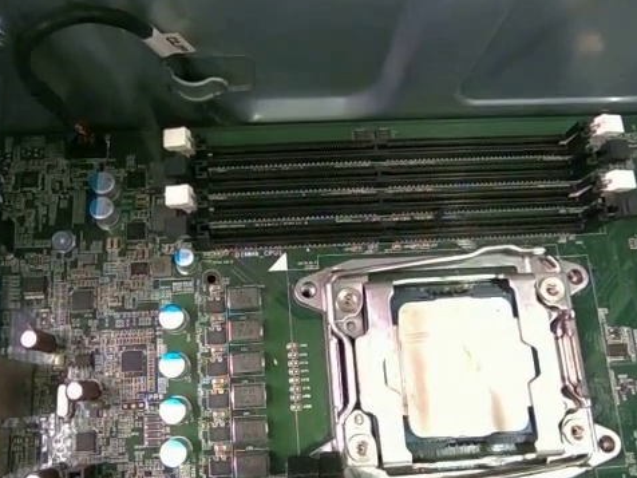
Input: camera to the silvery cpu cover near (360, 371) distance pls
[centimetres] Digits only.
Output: 16.8
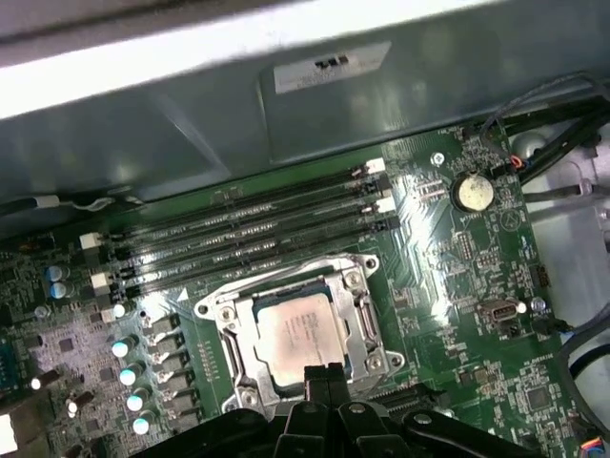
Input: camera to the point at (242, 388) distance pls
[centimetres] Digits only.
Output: 19.9
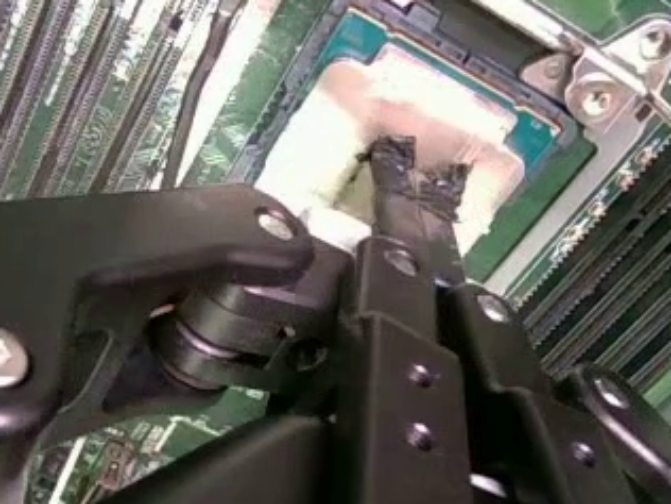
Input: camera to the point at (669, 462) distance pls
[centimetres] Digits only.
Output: 10.7
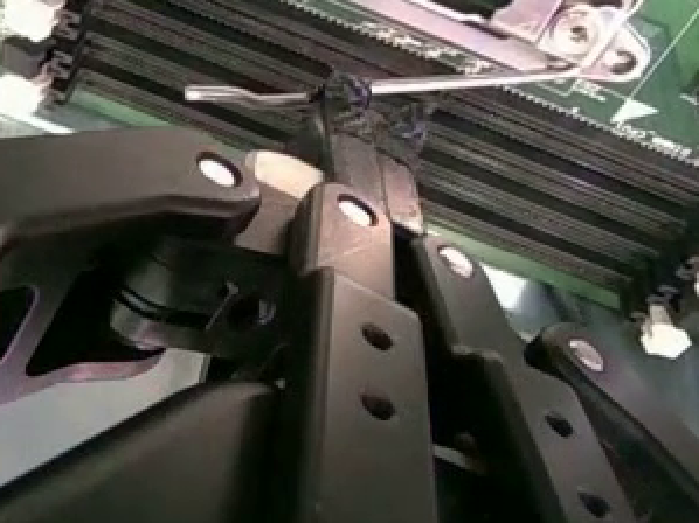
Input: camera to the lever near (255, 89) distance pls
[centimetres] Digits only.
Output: 19.1
